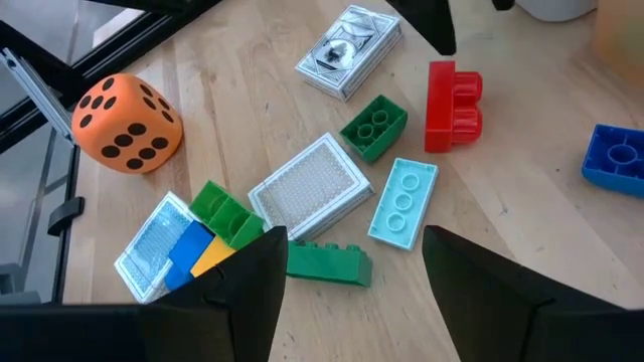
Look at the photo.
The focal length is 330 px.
gripper move toward the long green brick at (334, 264) - left by 0.3cm, then down by 7.0cm, then forward by 8.5cm
